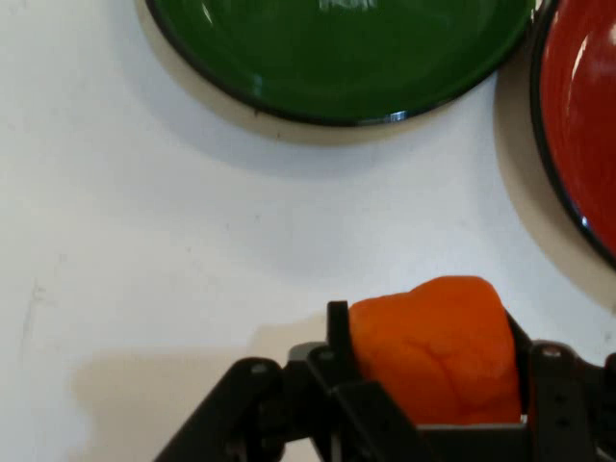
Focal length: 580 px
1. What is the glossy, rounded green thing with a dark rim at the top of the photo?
It is a green plate or shallow dish.
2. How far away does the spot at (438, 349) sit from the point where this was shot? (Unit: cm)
~14.2 cm
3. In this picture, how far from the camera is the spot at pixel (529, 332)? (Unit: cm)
~30.4 cm
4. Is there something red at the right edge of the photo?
Yes, there is something red at the right edge.
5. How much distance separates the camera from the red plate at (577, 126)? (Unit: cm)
~30.7 cm
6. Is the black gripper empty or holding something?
Holding something
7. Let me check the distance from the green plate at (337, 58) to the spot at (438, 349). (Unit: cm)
~22.5 cm
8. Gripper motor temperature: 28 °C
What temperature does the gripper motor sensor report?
28 °C
